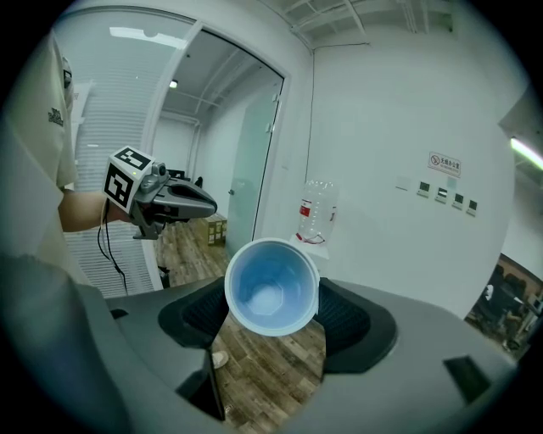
1. Tell me how far it is between the spot at pixel (x=228, y=119) and the spot at pixel (x=188, y=263). In cm, please.
293
2. Guess how far the spot at pixel (x=286, y=144) is from the lens. In cm, please.
117
3. Which is the far one, the spot at pixel (x=265, y=142) or the spot at pixel (x=228, y=119)?
spot at pixel (x=228, y=119)
4. Depth reading at the spot at pixel (x=292, y=158)? In cm, please.
125
